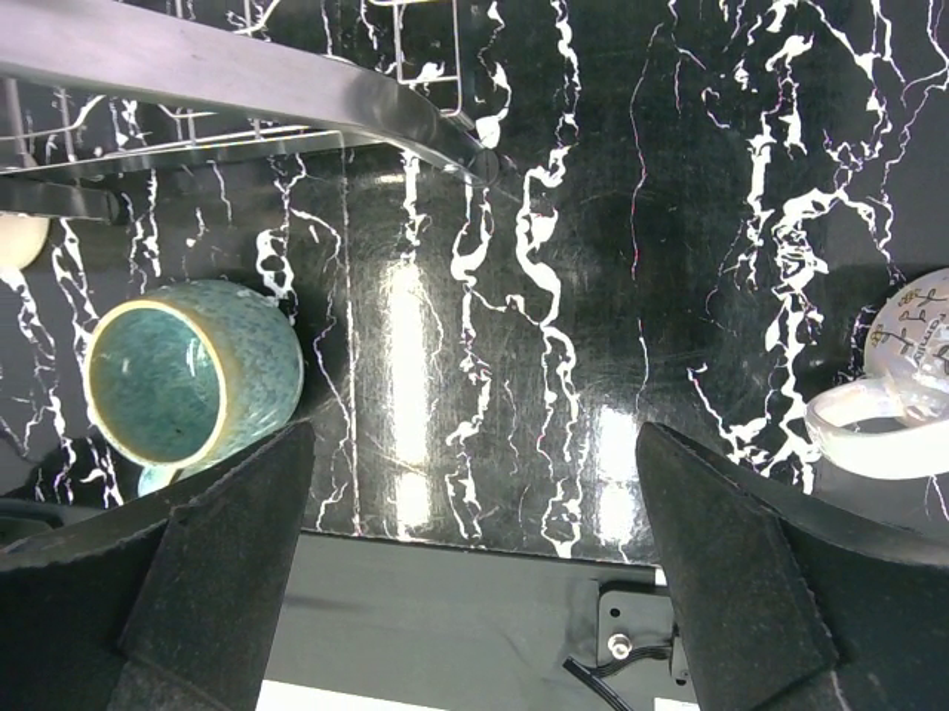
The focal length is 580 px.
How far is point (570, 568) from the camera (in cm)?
35.7
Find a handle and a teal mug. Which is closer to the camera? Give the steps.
Handle: pixel (911, 452), depth ≈ 20.8 cm
Teal mug: pixel (193, 371), depth ≈ 38.0 cm
Compare the depths: 20.8 < 38.0
Answer: handle
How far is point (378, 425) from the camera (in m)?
0.37
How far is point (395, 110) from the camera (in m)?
0.20
